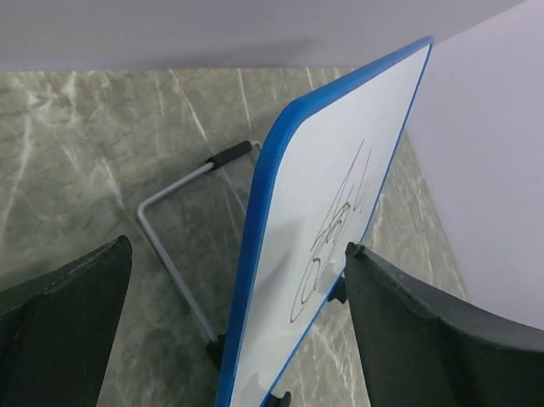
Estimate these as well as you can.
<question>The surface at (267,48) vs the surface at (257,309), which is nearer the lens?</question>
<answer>The surface at (257,309).</answer>
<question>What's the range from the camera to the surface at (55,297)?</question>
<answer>About 9.0 centimetres.</answer>
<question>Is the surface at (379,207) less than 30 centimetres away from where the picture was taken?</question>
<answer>No.</answer>
